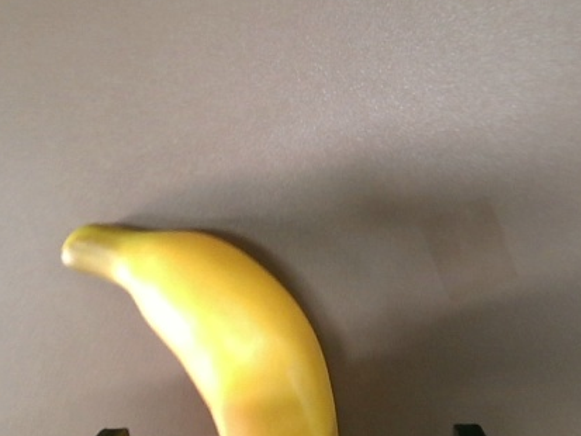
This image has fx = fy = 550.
pixel (72,128) depth value ... 19.6 cm
pixel (101,97) depth value ... 19.3 cm
pixel (23,418) depth value ... 21.5 cm
the banana at pixel (255,381) depth value ... 16.2 cm
pixel (400,38) depth value ... 17.1 cm
pixel (104,176) depth value ... 19.6 cm
depth at pixel (546,54) ... 16.3 cm
